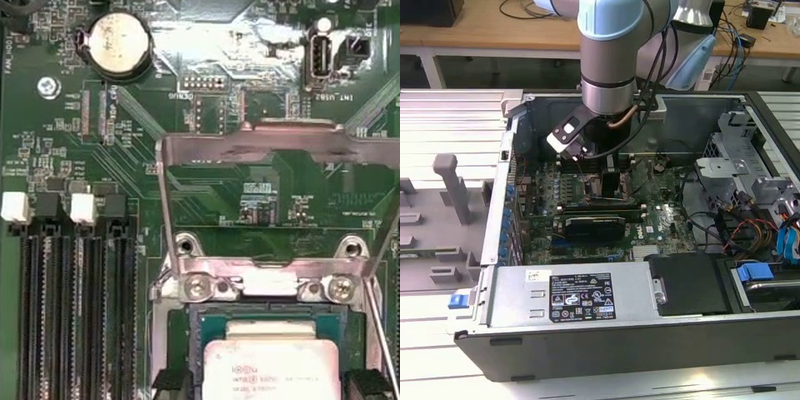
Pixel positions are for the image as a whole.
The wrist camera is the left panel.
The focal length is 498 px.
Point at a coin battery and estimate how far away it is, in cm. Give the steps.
Pixel: (118, 43)
Opposite edges: (99, 16), (134, 78)
Apparent size = sqrt((134 - 99)**2 + (78 - 16)**2) = 71 px
True size ~ 2.3 cm
Depth = focal length * true size / apparent size = 498 * 2.3 / 71 = 16.1 cm
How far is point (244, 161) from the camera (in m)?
0.163
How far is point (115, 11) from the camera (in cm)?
16.2
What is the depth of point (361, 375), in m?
0.144
